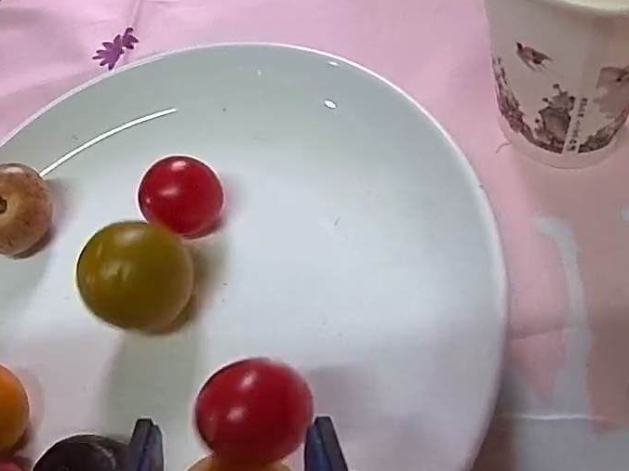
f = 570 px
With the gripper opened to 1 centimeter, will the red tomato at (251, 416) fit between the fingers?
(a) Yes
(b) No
b
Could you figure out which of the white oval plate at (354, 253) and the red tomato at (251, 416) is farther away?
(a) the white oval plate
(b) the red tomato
a
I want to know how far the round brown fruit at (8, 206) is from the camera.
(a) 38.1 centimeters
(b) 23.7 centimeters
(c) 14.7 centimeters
b
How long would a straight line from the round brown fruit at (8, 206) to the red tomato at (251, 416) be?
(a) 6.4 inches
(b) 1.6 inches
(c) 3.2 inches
a
